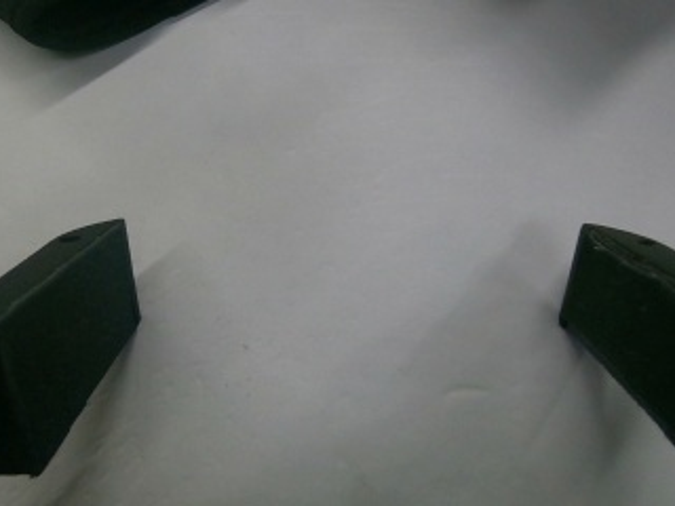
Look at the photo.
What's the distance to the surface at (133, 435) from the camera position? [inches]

3 in

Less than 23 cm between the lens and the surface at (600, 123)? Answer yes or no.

Yes

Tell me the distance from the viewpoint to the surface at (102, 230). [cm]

8 cm

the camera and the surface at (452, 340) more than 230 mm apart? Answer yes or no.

No

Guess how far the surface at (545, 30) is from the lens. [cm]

14 cm

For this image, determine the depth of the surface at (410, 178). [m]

0.11 m

